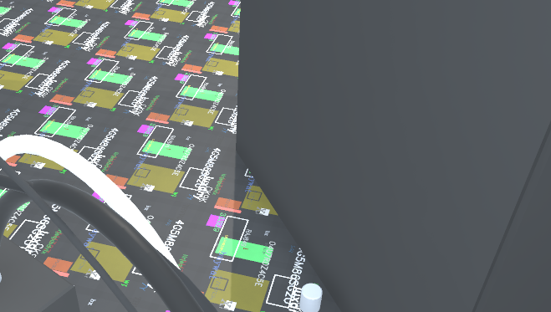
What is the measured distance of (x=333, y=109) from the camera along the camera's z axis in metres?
0.60

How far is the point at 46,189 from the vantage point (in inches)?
12.71

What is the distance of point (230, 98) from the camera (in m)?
1.01

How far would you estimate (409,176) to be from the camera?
0.51 meters

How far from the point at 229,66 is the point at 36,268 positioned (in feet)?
2.12

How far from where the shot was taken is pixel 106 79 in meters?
1.03

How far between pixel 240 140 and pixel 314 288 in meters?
0.28

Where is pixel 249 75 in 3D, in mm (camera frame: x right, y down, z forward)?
(-32, -101, 788)

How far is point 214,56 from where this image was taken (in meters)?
1.11

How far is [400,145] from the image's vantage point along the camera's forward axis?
0.51m

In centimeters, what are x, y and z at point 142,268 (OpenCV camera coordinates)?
(-5.8, 4.9, 27.4)

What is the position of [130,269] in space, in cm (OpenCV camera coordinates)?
(-16.5, 13.0, 71.3)

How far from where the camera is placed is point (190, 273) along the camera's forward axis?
714mm

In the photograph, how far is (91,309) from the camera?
666 mm
